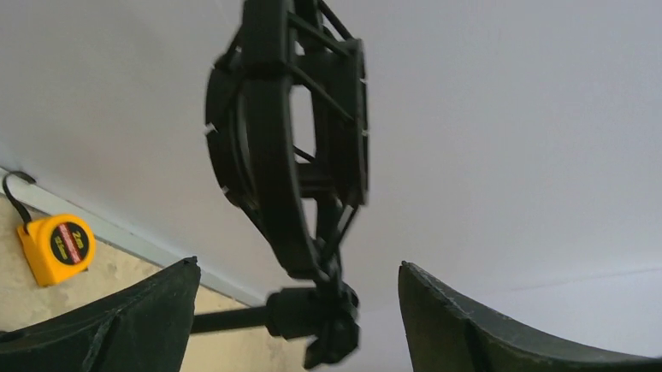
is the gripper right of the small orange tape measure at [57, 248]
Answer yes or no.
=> Yes.
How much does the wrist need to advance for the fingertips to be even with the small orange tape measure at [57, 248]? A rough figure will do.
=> 11 cm from the fingertips.
